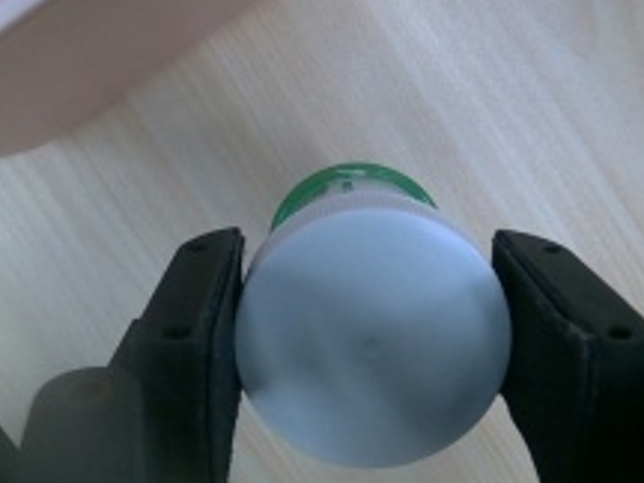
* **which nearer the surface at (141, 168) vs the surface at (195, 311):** The surface at (195, 311)
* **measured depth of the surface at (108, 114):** 8 inches
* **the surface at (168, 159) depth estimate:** 8 inches
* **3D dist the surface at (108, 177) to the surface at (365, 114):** 3 inches
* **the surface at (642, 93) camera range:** 8 inches
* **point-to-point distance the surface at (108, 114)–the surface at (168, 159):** 1 inch
